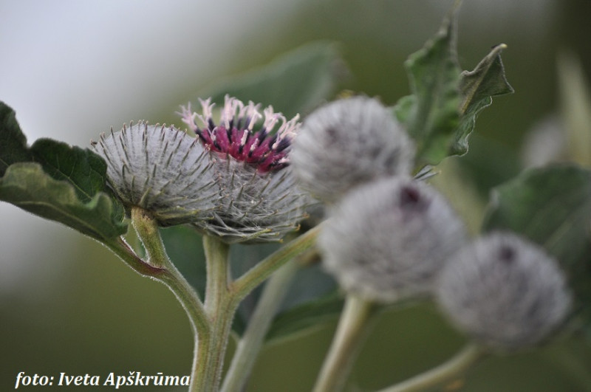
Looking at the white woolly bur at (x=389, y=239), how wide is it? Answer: In reality, the white woolly bur at (x=389, y=239) is 21 mm wide.
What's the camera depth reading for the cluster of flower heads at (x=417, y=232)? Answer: The camera sees the cluster of flower heads at (x=417, y=232) at a depth of 144 mm.
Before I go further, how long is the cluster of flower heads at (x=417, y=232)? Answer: Along its longest axis, the cluster of flower heads at (x=417, y=232) measures 48 mm.
